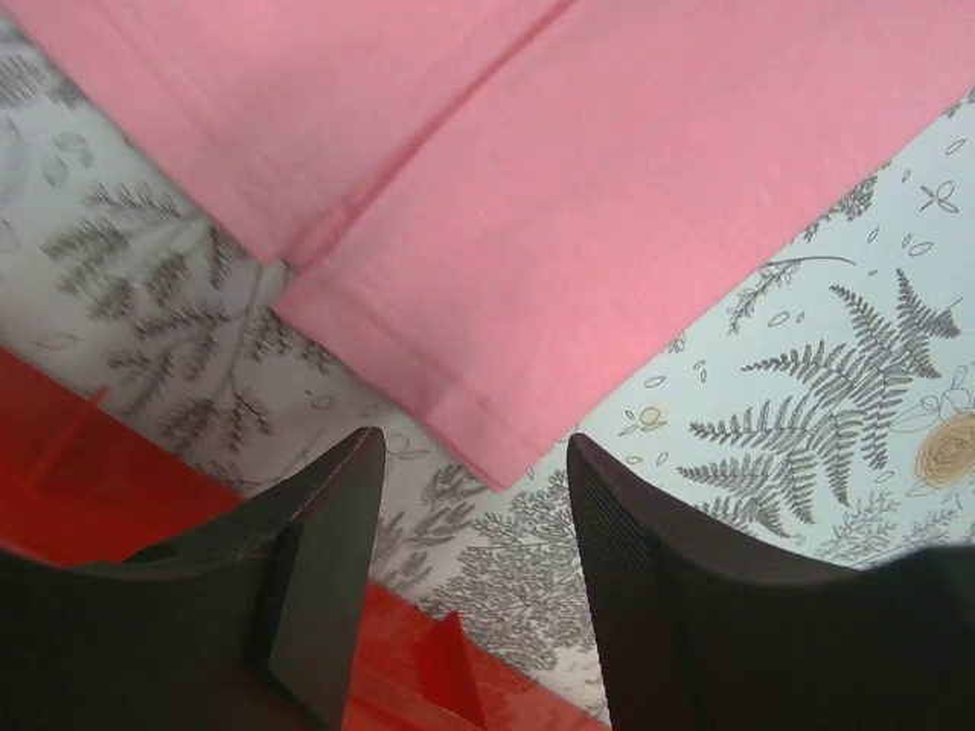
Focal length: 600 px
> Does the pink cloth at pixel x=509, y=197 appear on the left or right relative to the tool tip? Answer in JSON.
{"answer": "right"}
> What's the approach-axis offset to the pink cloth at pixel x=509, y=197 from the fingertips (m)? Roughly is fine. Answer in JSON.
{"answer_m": 0.07}
